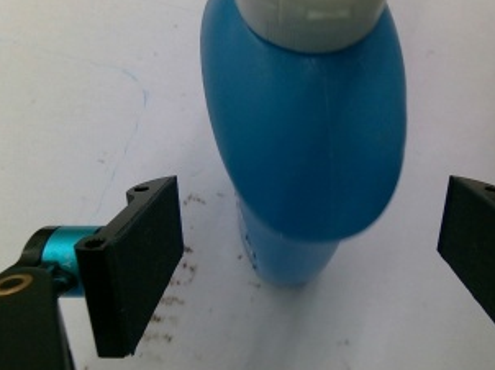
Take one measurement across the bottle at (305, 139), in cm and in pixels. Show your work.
True size: about 4.8 cm
Edge pixels: (215, 139), (404, 139)
Apparent size = 404 - 215 = 189 px
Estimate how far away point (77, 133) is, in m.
0.256
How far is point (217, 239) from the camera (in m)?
0.235
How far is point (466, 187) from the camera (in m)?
0.094
